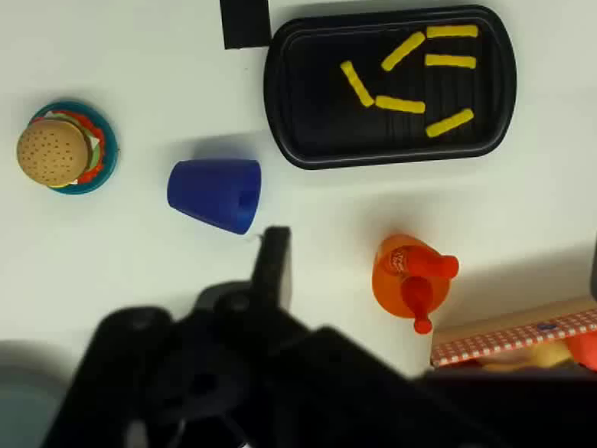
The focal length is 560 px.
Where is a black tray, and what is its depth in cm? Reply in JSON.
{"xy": [334, 132], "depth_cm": 59.9}
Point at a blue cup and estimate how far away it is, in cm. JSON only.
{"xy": [215, 184], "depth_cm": 55.1}
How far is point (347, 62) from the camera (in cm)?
58.2
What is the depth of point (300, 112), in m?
0.594
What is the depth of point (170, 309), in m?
0.639
